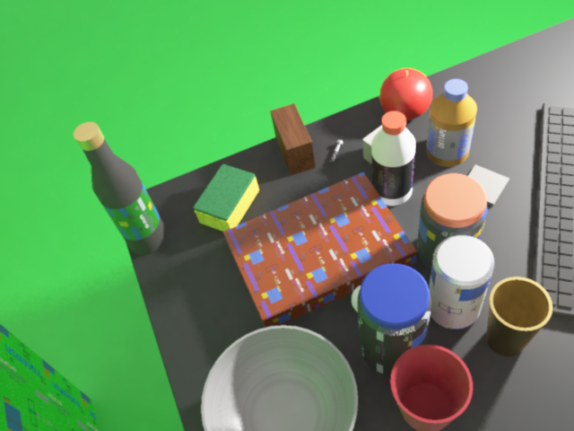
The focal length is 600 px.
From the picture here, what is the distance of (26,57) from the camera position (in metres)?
2.204

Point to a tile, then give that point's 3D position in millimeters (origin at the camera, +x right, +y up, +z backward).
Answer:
(490,182), at (292, 47, -869)

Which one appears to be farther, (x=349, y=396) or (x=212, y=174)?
(x=212, y=174)

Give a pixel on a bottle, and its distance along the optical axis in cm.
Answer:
(393, 160), 79.3 cm

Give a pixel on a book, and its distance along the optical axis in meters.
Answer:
(317, 249), 0.808 meters

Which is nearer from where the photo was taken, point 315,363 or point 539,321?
point 539,321

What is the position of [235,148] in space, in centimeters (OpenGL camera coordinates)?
(-15.6, 20.2, -182.1)

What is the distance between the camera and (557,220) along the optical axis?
80.8cm

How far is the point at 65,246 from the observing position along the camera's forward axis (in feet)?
5.544

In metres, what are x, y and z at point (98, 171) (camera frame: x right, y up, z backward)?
(-0.233, 0.055, -0.745)

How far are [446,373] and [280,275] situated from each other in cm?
24.0

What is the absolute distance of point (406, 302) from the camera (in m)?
0.626

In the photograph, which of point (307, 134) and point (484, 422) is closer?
point (484, 422)

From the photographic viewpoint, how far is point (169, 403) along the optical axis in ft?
4.572

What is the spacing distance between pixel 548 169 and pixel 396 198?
218 mm

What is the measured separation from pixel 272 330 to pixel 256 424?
11.1 cm

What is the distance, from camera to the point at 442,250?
683mm

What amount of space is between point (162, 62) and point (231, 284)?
4.756 ft

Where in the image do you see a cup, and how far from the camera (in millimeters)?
(430, 387), 715 millimeters

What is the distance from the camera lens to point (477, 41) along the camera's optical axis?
1955 millimetres

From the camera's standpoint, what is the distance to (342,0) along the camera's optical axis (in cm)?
216.5
